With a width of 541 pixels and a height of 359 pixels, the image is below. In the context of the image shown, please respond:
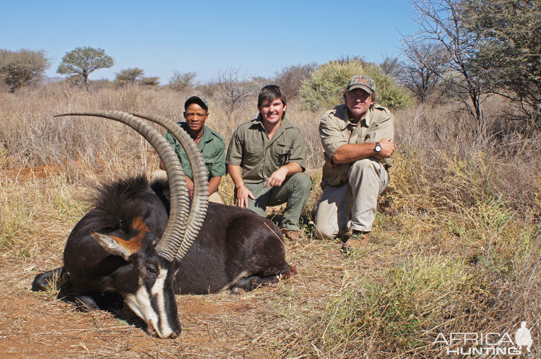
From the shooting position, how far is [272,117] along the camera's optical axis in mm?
5461

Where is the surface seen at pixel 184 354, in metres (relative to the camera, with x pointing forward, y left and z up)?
(2.80, 0.59, -1.21)

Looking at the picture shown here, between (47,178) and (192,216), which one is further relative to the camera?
(47,178)

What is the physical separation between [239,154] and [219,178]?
56 centimetres

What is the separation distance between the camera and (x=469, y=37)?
317 inches

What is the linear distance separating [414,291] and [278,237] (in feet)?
5.45

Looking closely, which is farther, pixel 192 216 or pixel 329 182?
pixel 329 182

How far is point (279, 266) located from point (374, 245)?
143 cm

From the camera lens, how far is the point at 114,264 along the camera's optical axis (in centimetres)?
300

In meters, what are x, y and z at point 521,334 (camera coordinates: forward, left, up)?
(2.48, -1.53, -0.94)

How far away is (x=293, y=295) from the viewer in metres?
3.74

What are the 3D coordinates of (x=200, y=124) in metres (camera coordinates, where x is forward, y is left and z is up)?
(5.21, 0.90, 0.71)

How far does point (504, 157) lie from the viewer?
655cm

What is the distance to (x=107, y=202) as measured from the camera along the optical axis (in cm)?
328

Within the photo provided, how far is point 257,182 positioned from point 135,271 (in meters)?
3.05

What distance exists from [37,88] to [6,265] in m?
19.7

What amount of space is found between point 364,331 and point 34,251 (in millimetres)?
3807

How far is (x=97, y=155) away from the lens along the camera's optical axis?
842 cm

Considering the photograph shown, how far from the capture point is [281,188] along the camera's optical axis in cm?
557

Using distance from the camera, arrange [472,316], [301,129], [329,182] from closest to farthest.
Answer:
[472,316] < [329,182] < [301,129]

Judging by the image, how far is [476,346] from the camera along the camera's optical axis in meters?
2.46

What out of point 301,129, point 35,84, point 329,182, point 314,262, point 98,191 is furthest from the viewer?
point 35,84

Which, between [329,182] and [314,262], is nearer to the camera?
[314,262]
